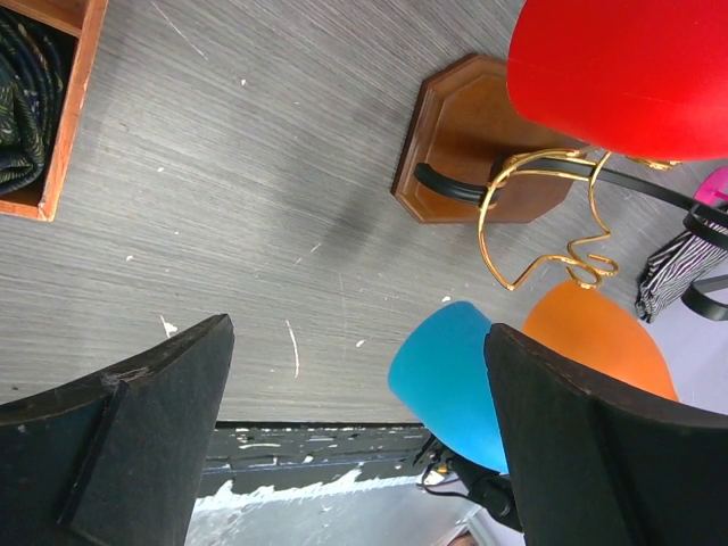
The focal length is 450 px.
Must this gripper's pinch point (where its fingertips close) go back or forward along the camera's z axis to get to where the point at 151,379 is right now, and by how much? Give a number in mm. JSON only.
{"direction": "back", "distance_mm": 57}

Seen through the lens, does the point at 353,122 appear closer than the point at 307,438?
Yes

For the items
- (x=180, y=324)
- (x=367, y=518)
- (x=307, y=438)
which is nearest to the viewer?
(x=180, y=324)

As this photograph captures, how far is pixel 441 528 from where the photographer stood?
3.075 feet

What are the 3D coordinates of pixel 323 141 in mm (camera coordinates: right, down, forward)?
(-29, -93, 311)

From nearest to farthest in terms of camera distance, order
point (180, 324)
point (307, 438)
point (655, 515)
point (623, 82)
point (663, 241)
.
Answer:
1. point (655, 515)
2. point (623, 82)
3. point (180, 324)
4. point (307, 438)
5. point (663, 241)

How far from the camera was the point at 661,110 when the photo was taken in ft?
0.523

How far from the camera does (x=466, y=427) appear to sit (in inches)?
10.13

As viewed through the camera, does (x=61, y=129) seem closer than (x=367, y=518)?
Yes

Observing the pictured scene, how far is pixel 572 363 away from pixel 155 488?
0.098m

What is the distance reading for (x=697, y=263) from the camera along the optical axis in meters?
0.710

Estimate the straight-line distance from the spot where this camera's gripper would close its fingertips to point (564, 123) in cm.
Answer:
13.2

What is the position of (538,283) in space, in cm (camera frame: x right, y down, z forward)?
(21.9, 1.1, 56.0)

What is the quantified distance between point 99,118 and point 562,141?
0.365 metres

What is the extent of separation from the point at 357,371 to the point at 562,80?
0.366 metres

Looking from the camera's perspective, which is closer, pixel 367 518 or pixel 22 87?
pixel 22 87

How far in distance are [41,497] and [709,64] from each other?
0.677ft

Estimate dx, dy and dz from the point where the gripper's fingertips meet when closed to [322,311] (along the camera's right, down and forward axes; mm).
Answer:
(-36, 16, 257)

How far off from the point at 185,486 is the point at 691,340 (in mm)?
923

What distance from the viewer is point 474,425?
0.255 metres

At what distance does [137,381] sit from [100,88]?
21.1 centimetres

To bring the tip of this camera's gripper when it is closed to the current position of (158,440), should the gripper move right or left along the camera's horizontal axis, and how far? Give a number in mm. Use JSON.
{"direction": "left", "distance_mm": 42}

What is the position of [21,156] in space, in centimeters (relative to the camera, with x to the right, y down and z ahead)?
(-14.7, -5.1, 18.8)

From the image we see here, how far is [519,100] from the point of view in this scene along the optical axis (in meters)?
0.206

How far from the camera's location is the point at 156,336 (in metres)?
0.337

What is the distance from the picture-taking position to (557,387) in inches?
3.70

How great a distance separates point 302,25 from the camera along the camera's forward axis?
0.262m
